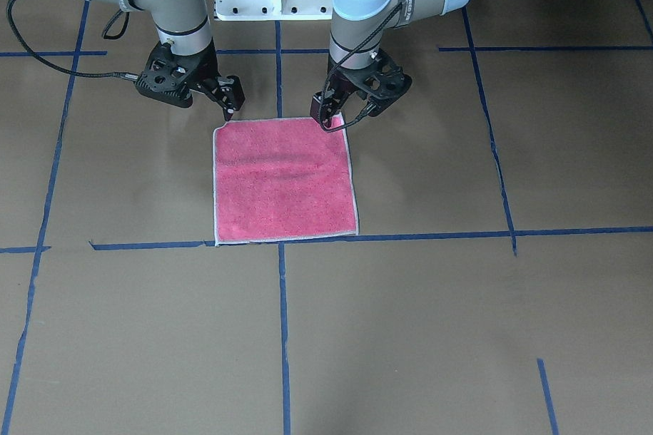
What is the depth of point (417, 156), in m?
0.914
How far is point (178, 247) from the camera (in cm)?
81.7
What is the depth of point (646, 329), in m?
0.799
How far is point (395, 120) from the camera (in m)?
0.936
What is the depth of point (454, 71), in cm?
99.5
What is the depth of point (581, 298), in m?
0.814
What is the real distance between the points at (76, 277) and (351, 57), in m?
0.556
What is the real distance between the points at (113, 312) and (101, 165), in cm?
26.5
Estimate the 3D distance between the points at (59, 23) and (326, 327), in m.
0.802
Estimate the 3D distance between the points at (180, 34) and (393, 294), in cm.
51.5
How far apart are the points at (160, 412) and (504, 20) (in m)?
0.994
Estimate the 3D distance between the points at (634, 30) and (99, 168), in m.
1.130
